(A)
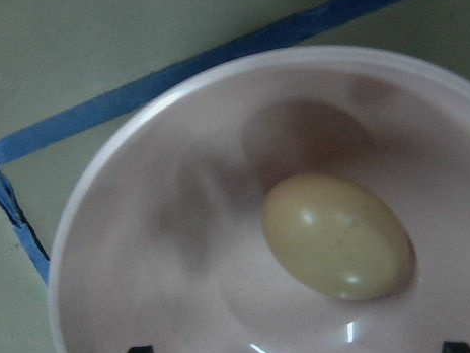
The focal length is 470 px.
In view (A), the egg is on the right.
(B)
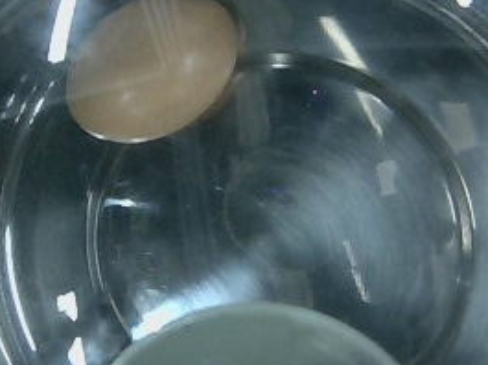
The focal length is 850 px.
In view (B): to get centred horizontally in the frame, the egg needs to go right.
